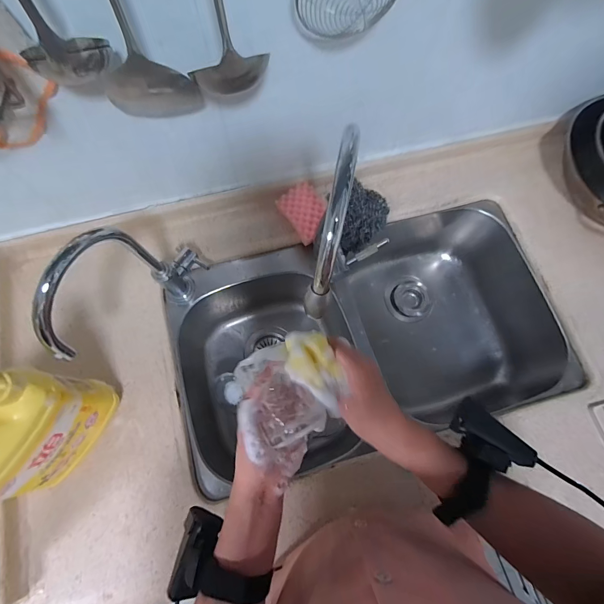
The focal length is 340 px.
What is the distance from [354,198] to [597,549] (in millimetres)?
544

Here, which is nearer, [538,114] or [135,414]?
[135,414]

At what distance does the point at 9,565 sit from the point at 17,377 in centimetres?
29.0

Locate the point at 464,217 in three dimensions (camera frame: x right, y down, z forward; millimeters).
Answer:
(340, -176, 715)

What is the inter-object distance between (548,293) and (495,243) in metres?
0.144

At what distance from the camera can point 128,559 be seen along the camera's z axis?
1.549 feet

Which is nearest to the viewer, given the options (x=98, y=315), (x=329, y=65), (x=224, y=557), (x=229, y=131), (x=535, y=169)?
(x=224, y=557)

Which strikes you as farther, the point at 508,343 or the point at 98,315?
the point at 508,343

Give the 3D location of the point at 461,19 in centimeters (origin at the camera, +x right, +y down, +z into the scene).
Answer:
(21.4, -37.9, 46.0)

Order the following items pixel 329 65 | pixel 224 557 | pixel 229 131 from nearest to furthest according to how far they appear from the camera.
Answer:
1. pixel 224 557
2. pixel 329 65
3. pixel 229 131

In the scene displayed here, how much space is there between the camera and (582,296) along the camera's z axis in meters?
0.613

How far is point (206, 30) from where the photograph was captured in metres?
0.367

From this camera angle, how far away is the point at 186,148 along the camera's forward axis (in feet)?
1.706

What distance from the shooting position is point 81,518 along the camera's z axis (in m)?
0.480

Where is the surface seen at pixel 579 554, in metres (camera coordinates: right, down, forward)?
(0.247, 0.225, 0.303)

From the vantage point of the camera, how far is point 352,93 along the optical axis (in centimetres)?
51.6

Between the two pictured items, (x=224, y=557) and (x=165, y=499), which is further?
(x=165, y=499)

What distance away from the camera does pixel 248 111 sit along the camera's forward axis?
0.484 m

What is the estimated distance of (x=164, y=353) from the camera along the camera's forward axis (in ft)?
1.842

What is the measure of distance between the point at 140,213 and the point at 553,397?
768mm

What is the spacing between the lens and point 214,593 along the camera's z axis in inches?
12.38

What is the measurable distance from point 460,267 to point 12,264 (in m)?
0.906

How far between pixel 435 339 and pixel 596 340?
275mm
